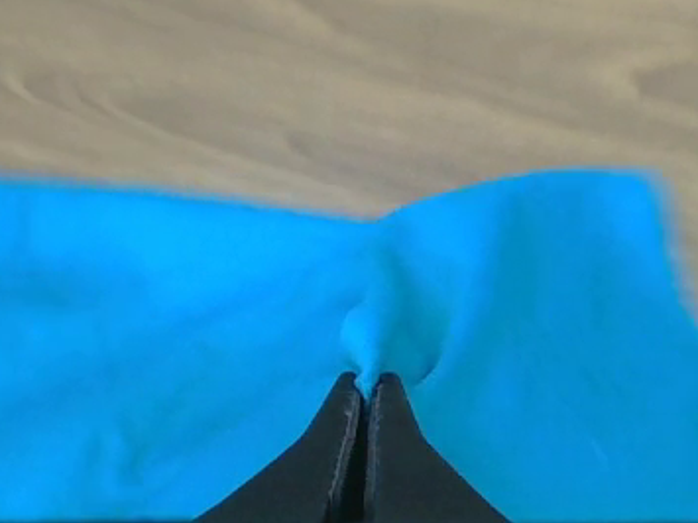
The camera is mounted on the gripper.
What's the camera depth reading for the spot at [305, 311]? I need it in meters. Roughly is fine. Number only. 0.33
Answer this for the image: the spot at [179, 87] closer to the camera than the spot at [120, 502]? No.
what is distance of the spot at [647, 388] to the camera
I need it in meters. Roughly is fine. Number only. 0.29
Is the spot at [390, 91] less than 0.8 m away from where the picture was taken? Yes.
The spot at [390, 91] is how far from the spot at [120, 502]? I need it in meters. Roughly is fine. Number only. 0.21
